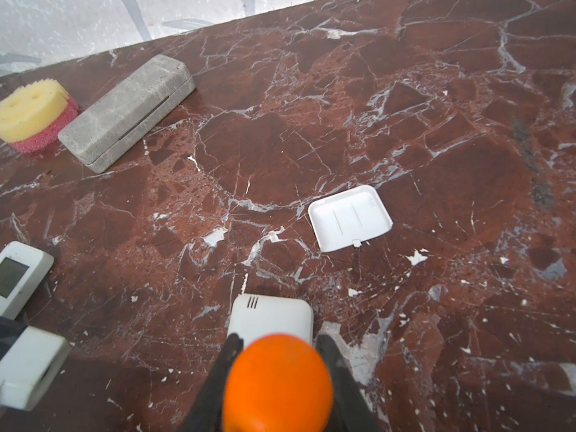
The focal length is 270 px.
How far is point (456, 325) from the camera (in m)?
0.165
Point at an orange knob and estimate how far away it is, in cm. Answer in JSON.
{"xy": [278, 397], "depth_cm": 5.7}
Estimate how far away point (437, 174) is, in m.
0.221
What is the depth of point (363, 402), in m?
0.064
